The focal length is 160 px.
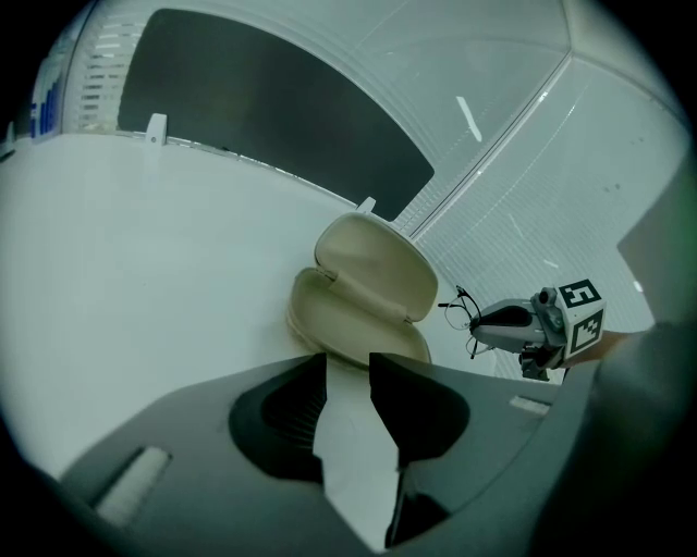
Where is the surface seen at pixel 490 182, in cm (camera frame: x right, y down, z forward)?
(60.6, -40.0, 51.2)

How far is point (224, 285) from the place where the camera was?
12.3 centimetres

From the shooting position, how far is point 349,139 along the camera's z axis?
319 millimetres

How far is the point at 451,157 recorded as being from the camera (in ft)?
1.567

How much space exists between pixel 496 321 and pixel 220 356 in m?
0.313

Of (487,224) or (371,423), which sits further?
(487,224)

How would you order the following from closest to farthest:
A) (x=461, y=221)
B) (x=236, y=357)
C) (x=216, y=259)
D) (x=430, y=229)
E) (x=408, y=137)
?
(x=236, y=357)
(x=216, y=259)
(x=408, y=137)
(x=461, y=221)
(x=430, y=229)

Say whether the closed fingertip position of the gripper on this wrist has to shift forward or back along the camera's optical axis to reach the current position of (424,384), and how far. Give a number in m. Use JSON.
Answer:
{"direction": "back", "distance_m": 0.055}

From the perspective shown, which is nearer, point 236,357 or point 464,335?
point 236,357

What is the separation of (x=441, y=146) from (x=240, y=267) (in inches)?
26.68

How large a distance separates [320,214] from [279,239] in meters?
0.139

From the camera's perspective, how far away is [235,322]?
11.2 cm

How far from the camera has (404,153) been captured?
38.5cm

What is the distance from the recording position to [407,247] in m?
0.166

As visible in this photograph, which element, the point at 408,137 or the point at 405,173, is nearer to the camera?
the point at 408,137

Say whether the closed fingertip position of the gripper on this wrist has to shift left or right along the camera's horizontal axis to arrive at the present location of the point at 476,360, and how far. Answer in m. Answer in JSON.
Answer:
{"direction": "right", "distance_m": 0.313}

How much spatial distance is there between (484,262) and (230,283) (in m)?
0.763

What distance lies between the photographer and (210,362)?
3.28 inches

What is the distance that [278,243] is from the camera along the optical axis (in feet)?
0.642

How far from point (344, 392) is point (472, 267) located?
690 mm

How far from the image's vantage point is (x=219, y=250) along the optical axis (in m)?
0.138

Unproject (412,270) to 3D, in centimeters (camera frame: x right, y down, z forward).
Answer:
(6.9, -0.6, 17.1)

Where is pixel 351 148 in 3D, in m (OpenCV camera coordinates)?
(0.007, -0.307, 0.337)

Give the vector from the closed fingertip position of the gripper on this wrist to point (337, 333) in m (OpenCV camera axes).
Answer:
(-0.018, -0.002, 0.031)

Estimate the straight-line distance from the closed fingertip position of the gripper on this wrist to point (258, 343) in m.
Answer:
0.078

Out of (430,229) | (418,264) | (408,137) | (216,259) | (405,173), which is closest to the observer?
(216,259)

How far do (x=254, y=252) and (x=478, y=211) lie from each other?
0.801 metres
